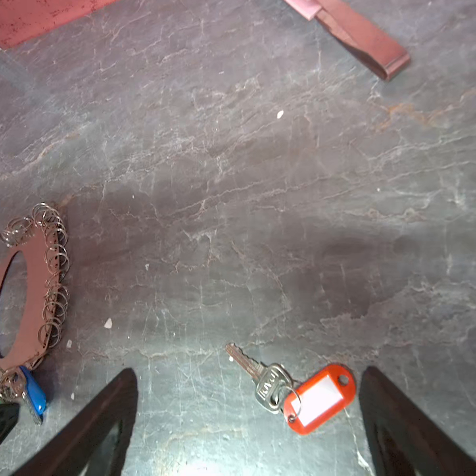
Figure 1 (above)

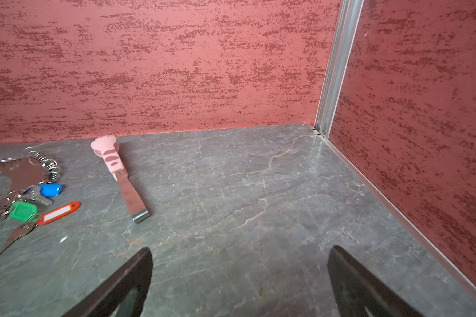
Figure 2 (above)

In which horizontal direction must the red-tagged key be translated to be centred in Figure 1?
left

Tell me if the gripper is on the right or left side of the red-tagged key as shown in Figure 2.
right

